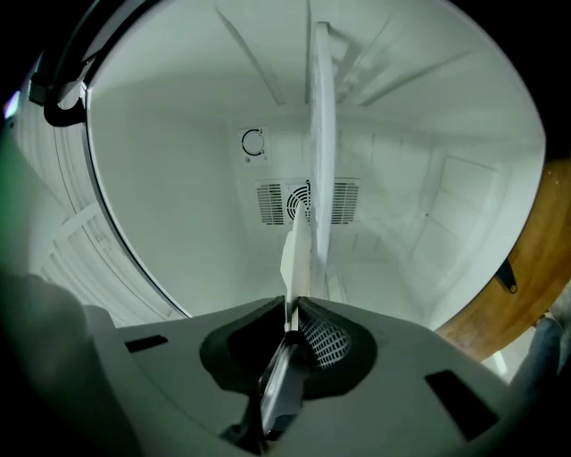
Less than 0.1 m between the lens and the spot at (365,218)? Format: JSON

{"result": false}

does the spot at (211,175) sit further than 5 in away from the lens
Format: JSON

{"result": true}

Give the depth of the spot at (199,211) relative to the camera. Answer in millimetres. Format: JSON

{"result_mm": 178}

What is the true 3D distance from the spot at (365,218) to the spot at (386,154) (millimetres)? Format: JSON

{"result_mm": 140}

